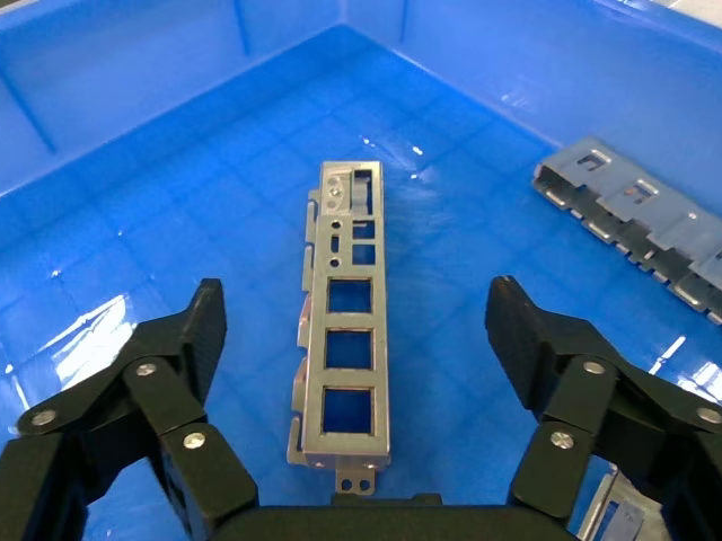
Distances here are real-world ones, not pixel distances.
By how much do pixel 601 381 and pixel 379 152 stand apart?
0.589ft

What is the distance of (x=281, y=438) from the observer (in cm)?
17.8

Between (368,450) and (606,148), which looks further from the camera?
(606,148)

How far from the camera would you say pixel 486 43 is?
259mm

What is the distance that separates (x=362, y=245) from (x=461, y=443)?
0.280ft

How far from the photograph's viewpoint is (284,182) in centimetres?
24.9

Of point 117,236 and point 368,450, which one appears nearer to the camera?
point 368,450

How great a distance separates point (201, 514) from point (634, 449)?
0.09 m

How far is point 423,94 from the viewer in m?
0.29

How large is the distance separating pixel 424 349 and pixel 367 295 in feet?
0.10

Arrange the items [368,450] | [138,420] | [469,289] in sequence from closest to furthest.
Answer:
[138,420]
[368,450]
[469,289]

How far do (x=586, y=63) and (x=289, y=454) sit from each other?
210 millimetres

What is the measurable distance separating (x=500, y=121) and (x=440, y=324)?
0.13 meters

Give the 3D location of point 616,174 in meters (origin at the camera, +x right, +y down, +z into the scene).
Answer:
(0.114, -0.043, 0.228)

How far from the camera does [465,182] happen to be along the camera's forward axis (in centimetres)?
24.8

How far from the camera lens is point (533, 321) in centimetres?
13.4

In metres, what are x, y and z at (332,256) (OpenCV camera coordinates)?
(-0.012, -0.006, 0.200)

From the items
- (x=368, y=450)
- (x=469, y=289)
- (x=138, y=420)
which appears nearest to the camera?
(x=138, y=420)

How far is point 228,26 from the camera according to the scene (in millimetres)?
277

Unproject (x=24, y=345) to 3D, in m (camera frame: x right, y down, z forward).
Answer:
(-0.143, 0.032, 0.198)

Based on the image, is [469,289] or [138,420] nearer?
[138,420]

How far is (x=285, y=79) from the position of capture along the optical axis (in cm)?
29.5

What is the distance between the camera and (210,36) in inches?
10.71
